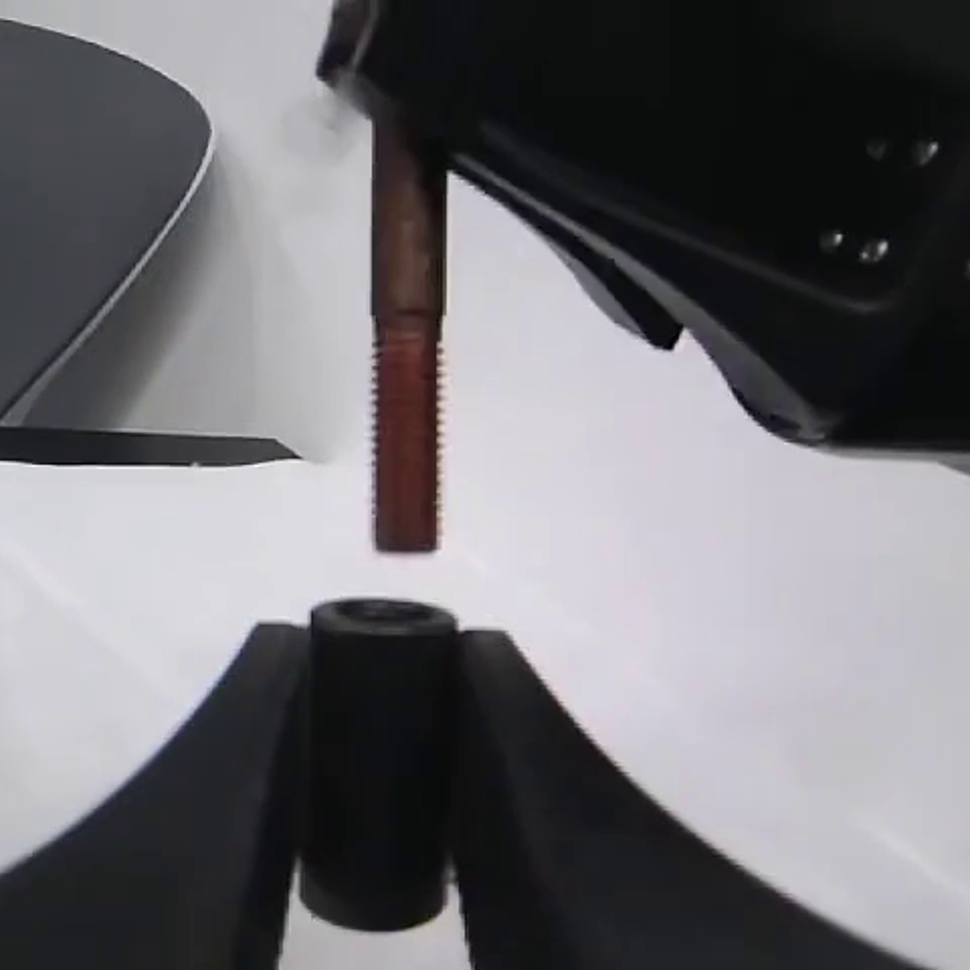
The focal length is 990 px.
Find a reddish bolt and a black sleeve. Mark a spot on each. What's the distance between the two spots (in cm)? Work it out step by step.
Reddish bolt: pixel (409, 382), depth ≈ 11.8 cm
Black sleeve: pixel (378, 768), depth ≈ 10.6 cm
Difference across the image ≈ 4.2 cm
Depth difference = 11.8 - 10.6 = 1.2 cm
Straight-line distance = √(difference across the image² + depth difference²) = √(4.2² + 1.2²) = 4.4 cm
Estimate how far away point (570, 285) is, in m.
0.746
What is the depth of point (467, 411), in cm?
79.0
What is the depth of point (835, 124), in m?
0.110
